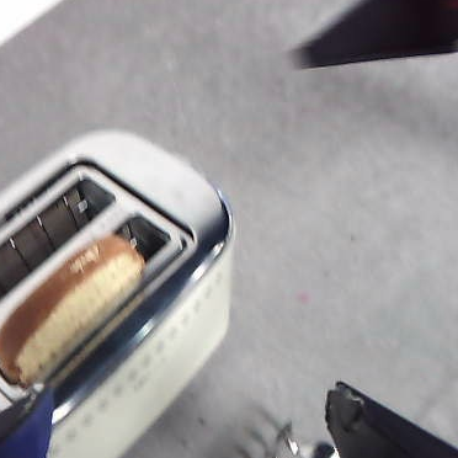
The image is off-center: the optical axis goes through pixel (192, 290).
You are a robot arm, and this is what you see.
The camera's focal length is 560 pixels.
<question>Tell me the x, y and z of the toaster as seen from the camera, in mm, with x right, y down, z forward.</question>
<answer>(-30, 40, 363)</answer>
<question>What is the 3D position of the bread relative to the camera, given as x, y, z in mm with axes x right, y down, z forward?</question>
<answer>(-72, 11, 329)</answer>
